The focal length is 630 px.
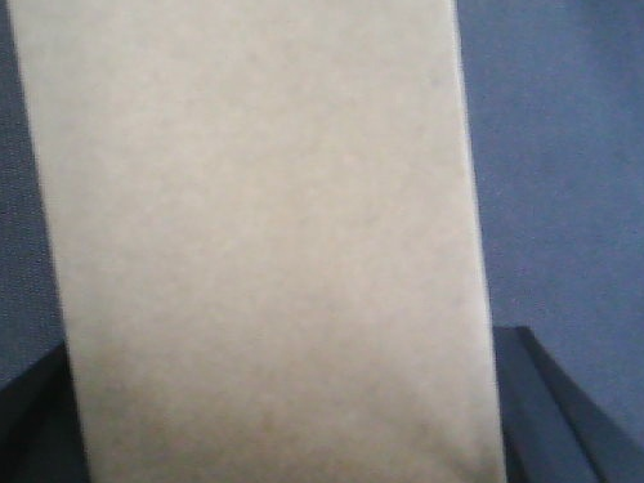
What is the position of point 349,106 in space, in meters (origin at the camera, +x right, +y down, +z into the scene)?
(0.003, -0.016, 0.073)

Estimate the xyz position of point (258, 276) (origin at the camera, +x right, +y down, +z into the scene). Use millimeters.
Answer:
(-7, 4, 74)

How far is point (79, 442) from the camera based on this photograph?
0.266 feet

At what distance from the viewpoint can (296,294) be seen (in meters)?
0.07

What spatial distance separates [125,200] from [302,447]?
35 millimetres

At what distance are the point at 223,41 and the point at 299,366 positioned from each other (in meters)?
0.04

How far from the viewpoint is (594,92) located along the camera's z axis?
494 millimetres

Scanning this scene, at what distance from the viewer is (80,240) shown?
0.243 ft

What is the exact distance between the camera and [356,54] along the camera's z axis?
7.2cm

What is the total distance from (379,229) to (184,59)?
0.098 feet

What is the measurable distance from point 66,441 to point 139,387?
0.01 meters

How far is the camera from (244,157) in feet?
0.24

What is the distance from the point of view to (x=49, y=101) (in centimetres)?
7.2

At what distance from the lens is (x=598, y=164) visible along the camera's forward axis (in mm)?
479

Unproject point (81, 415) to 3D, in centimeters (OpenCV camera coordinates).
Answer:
(-2.9, 2.1, 7.7)

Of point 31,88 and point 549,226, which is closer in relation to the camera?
point 31,88

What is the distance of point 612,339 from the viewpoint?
1.542 ft

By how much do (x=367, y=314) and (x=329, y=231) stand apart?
1.1 cm

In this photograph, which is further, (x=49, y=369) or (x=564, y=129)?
(x=564, y=129)

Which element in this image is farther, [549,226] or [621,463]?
[549,226]

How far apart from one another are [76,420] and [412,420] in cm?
4.3
